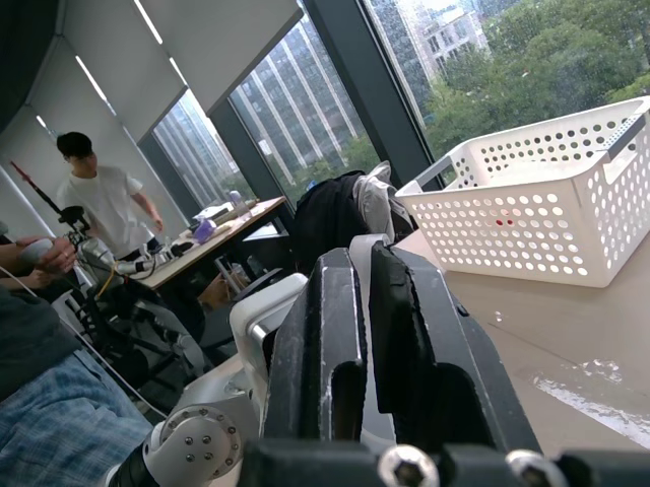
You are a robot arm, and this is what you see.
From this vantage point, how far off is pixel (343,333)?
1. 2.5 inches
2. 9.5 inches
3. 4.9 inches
1
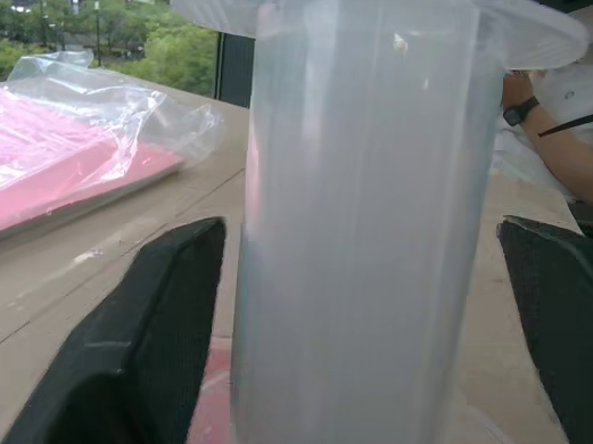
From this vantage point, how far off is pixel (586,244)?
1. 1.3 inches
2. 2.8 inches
2
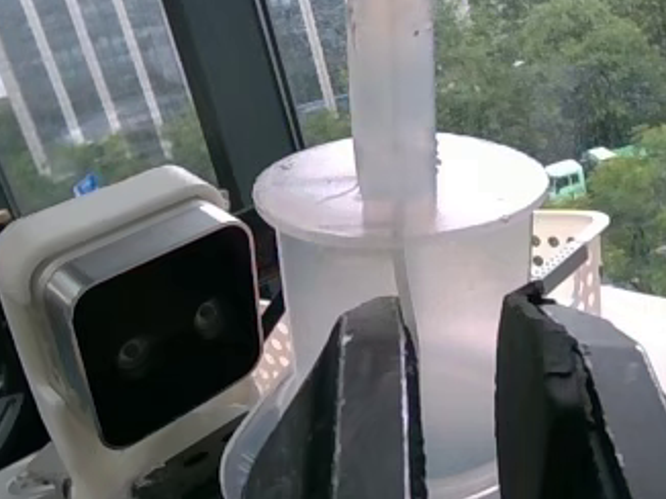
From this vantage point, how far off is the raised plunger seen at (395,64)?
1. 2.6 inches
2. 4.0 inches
2
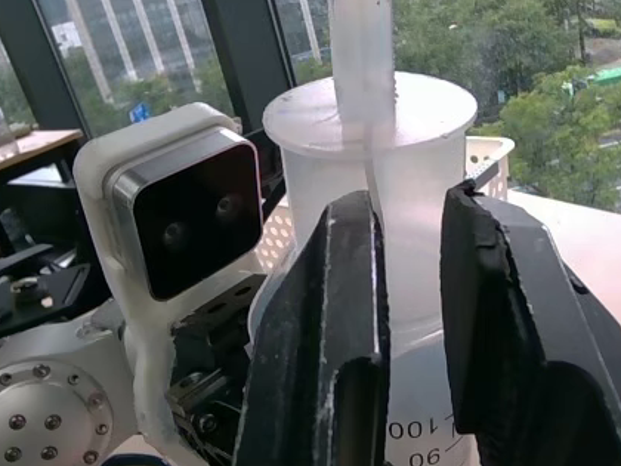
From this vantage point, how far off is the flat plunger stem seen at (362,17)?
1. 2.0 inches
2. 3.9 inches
2
